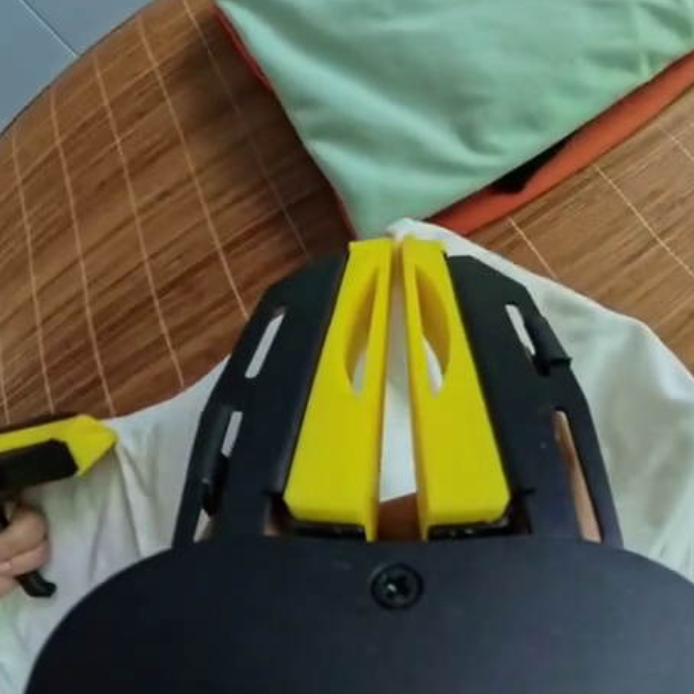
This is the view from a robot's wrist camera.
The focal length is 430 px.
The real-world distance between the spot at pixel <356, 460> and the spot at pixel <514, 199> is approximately 7.7 inches.
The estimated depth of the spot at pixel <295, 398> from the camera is 3.1 inches.
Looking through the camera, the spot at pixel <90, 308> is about 11.6 inches away.
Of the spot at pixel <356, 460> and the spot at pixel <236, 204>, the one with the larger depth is the spot at pixel <236, 204>.
